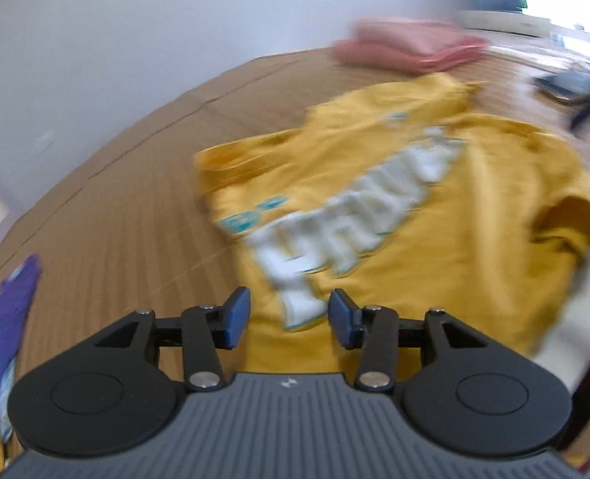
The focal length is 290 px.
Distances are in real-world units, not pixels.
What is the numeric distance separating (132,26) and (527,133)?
1840mm

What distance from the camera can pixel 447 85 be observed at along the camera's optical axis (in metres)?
0.30

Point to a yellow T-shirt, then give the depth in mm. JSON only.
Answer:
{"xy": [464, 232], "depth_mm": 160}

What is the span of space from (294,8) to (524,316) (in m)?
2.07

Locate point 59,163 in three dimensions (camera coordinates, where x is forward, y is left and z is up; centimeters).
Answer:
(129.7, 147.3, 47.1)

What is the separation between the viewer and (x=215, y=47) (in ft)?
4.61

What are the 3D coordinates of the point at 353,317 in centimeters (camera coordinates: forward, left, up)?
(11.2, -2.4, -3.2)

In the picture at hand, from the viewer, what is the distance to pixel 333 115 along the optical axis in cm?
31.7

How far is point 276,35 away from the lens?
1512mm

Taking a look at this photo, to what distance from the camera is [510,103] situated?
0.824 ft

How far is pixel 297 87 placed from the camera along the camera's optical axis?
53.2 cm

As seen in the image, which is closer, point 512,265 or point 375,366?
point 375,366

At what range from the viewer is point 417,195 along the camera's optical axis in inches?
7.73

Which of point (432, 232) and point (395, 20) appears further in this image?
point (395, 20)

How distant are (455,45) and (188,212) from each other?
507 mm

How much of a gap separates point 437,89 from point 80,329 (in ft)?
1.65

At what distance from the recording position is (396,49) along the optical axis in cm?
38.7
